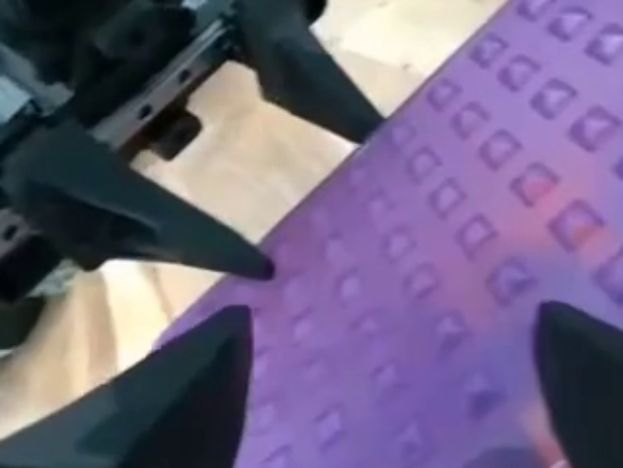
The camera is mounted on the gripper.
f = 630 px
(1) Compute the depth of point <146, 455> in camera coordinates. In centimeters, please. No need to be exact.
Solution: Maybe 6 centimetres.
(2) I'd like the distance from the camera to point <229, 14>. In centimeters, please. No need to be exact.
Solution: The depth is 23 centimetres.
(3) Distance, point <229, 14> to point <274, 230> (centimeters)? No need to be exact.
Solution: Looks like 9 centimetres.
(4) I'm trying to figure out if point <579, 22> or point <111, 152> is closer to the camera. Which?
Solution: The closer one is point <579, 22>.
